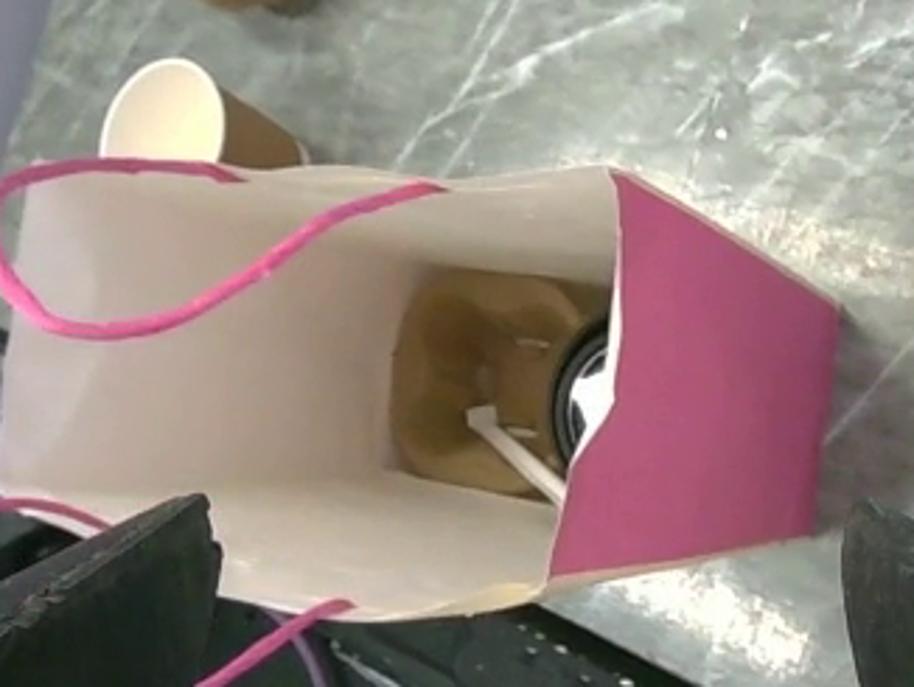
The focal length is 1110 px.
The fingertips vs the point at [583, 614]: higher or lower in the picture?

higher

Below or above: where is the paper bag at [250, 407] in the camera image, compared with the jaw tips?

above

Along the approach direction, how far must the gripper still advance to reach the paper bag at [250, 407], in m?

0.212 m

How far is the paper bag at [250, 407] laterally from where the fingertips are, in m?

left by 0.128 m

